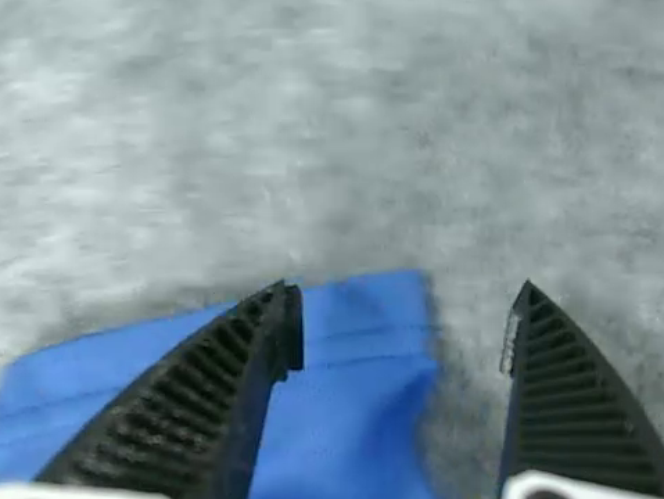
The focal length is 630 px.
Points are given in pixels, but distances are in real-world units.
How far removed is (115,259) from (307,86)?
0.058 meters

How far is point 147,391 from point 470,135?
8.2 centimetres

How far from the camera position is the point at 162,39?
0.437 ft

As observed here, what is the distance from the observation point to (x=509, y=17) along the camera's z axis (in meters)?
0.129

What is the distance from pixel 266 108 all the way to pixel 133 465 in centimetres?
7.7

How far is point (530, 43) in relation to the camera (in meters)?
0.129

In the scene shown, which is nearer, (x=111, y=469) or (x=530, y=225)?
(x=111, y=469)

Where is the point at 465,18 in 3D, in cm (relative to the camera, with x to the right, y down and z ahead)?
(2.8, -4.8, 12.9)

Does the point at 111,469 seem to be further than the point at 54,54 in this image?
No

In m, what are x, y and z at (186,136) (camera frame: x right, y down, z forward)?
(-0.032, -0.025, 0.136)

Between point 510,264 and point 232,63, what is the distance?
0.074m

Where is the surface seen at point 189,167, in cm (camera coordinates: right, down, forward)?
(-3.1, -1.8, 13.7)

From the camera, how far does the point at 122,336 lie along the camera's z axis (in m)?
0.144

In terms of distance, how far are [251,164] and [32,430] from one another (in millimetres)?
79

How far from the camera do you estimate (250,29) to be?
0.132 meters

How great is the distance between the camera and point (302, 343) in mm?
127

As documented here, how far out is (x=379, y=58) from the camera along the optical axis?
132mm

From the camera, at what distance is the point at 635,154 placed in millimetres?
132

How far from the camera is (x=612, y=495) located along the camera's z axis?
0.254 ft

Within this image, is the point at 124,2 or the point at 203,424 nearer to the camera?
the point at 203,424

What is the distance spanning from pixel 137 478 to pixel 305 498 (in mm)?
64
